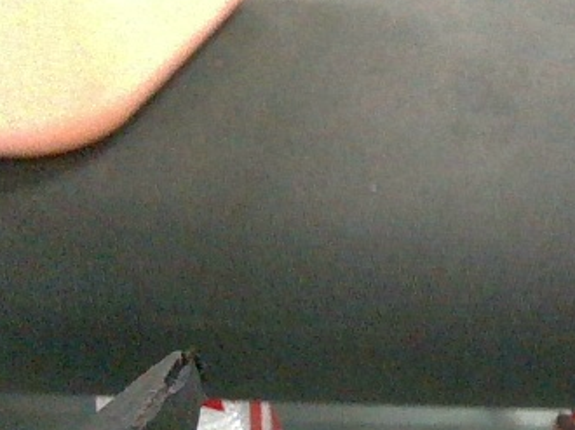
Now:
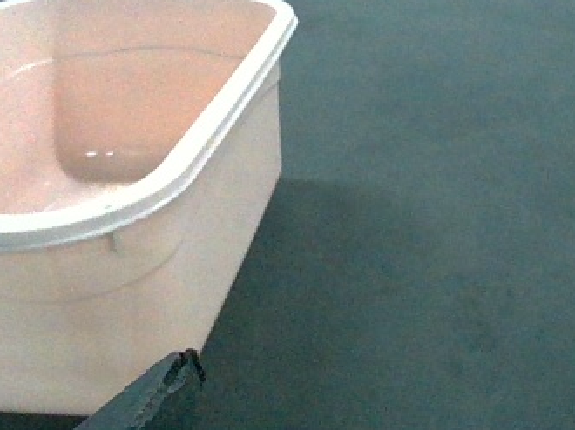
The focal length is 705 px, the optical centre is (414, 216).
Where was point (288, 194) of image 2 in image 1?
[263, 7]
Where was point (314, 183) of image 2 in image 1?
[294, 1]
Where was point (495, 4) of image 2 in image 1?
out of view
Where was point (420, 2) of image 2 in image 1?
out of view
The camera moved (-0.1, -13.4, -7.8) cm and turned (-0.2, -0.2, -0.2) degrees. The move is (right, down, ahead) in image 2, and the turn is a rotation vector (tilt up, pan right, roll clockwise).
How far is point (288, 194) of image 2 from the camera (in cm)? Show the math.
In image 1: (263, 7)
Lens distortion: small
Without the rotation = (263, 7) rotated by (0.2, 0.2, 0.2) degrees = (266, 4)
Shift in y = 4 - 194 = -190 px
Pixels from centre = 4 - 216 = -212 px
Depth = (focal length * move down - pixels from centre * move ahead) / shift = (705 * (-13.4) - (-212) * (-7.8)) / (-190) = (-9447 - 1653.6) / (-190) = -11100.6 / (-190) = 58.4 cm
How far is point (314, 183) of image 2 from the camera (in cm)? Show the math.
In image 1: (294, 1)
Lens distortion: small
Without the rotation = (294, 1) rotated by (0.2, 0.2, 0.2) degrees = (297, -2)
Shift in y = -2 - 183 = -185 px
Pixels from centre = -2 - 216 = -218 px
Depth = (focal length * move down - pixels from centre * move ahead) / shift = (705 * (-13.4) - (-218) * (-7.8)) / (-185) = (-9447 - 1700.4) / (-185) = -11147.4 / (-185) = 60.3 cm
